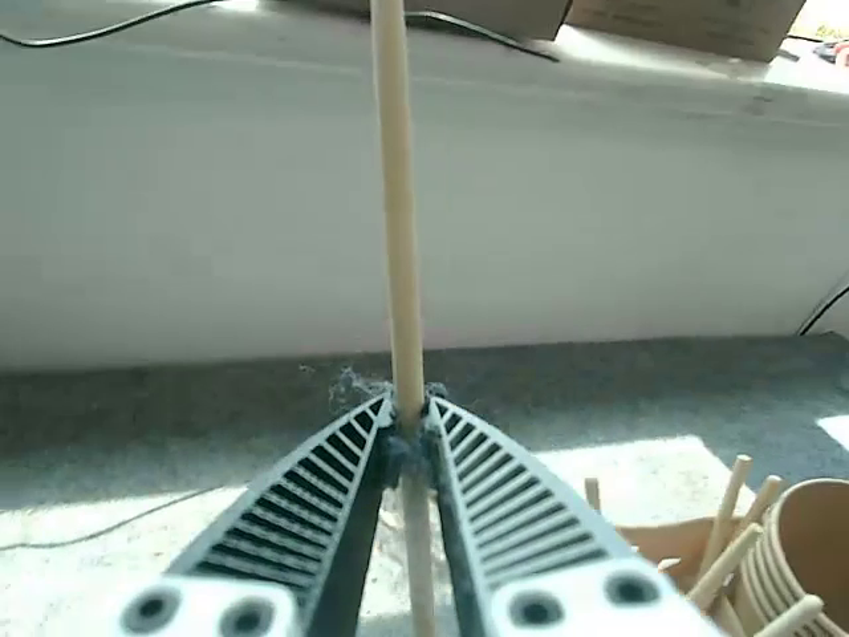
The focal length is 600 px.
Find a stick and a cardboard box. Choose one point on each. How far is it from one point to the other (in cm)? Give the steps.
Stick: pixel (395, 132), depth ~ 11.4 cm
Cardboard box: pixel (747, 29), depth ~ 47.8 cm
Offset across the image ~ 32.9 cm
Depth offset = 47.8 - 11.4 = 36.4 cm
Straight-line distance = sqrt(offset across the image**2 + depth offset**2) = sqrt(32.9**2 + 36.4**2) = 49.1 cm
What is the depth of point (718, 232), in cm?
56.1
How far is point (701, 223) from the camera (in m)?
0.547
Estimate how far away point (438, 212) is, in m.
0.472
